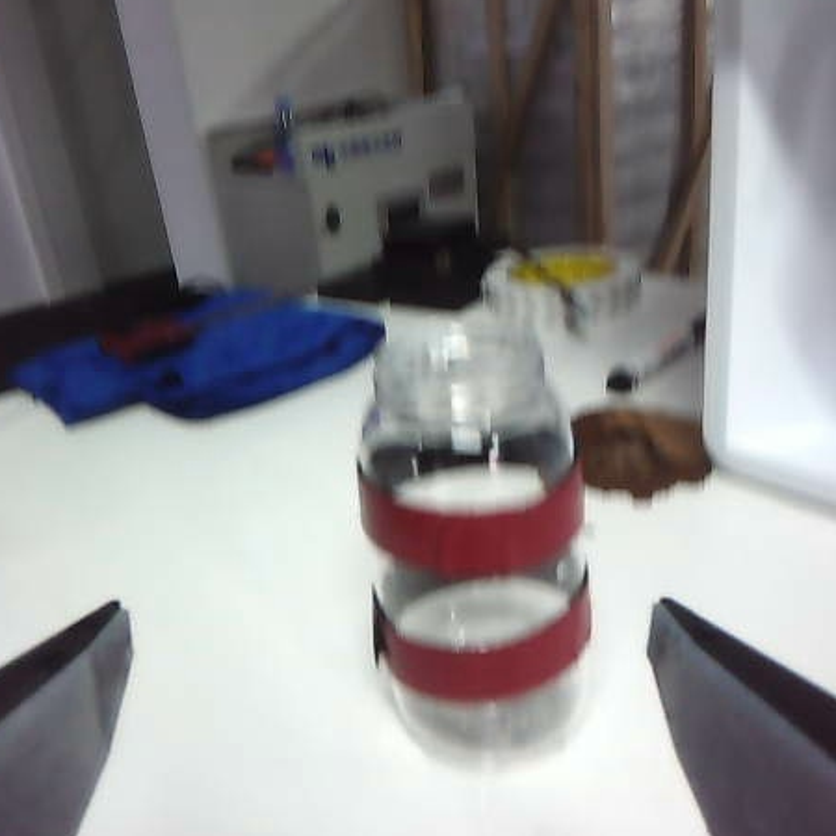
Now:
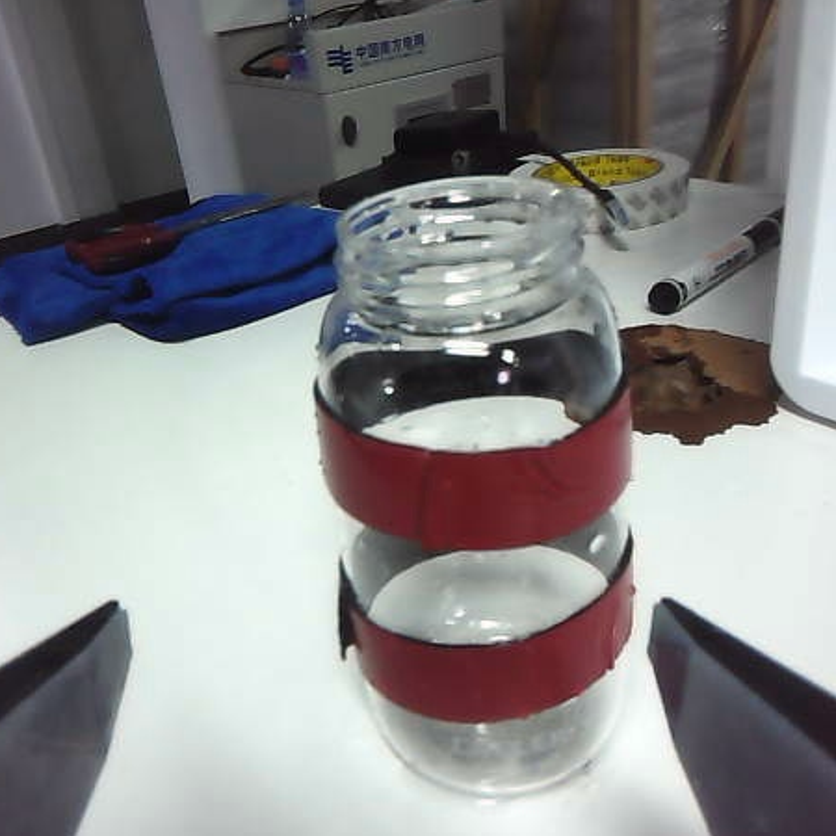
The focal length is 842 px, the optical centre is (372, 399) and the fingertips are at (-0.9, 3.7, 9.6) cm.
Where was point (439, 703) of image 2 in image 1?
[451, 692]
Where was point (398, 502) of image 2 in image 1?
[421, 545]
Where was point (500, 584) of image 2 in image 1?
[493, 603]
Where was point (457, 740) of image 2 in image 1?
[465, 723]
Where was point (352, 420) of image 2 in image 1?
[386, 488]
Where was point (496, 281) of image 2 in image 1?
[485, 391]
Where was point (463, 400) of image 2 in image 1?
[464, 472]
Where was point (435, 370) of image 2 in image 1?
[444, 453]
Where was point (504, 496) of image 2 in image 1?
[494, 540]
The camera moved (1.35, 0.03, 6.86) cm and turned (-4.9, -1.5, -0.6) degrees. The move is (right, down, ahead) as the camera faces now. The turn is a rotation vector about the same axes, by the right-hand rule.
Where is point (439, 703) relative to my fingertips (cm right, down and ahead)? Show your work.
Match in image 1: (451, 692)
Lens distortion: small
Corrected for the turn = (451, 692) rotated by (4.9, 1.5, 0.6) degrees = (468, 615)
Parallax in y = 615 - 703 = -88 px
Pixels from centre = 615 - 399 = 216 px
Depth = (focal length × move down - pixels from centre × move ahead) / parallax = (842 × 0.03 - 216 × 6.86) / (-88) = (25.26 - 1481.76) / (-88) = -1456.5 / (-88) = 16.6 cm
Right of the camera = (x - centre x) × depth / focal length = (439 - 372) × 16.6 / 842 = 1.3 cm
Down from the camera = (y - centre y) × depth / focal length = (703 - 399) × 16.6 / 842 = 6.0 cm
Offset = (right, down, depth) - fingertips = (1.3, 6.0, 16.6) - (-0.9, 3.7, 9.6) = (2.2, 2.3, 7.0) cm
If I closed now, would that point be between the fingertips? no
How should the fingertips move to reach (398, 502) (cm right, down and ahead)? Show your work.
Match in image 1: (421, 545)
Lens distortion: small
Corrected for the turn = (421, 545) rotated by (4.9, 1.5, 0.6) degrees = (441, 473)
Parallax in x = 441 - 398 = 43 px
Pixels from centre = 441 - 372 = 69 px
Depth = (focal length × move right - pixels from centre × move ahead) / parallax = (842 × 1.35 - 69 × 6.86) / 43 = (1136.7 - 473.34) / 43 = 663.36 / 43 = 15.4 cm
Right of the camera = (x - centre x) × depth / focal length = (398 - 372) × 15.4 / 842 = 0.5 cm
Down from the camera = (y - centre y) × depth / focal length = (502 - 399) × 15.4 / 842 = 1.9 cm
Offset = (right, down, depth) - fingertips = (0.5, 1.9, 15.4) - (-0.9, 3.7, 9.6) = (1.4, -1.8, 5.8) cm
If I closed now, would that point be between the fingertips? no
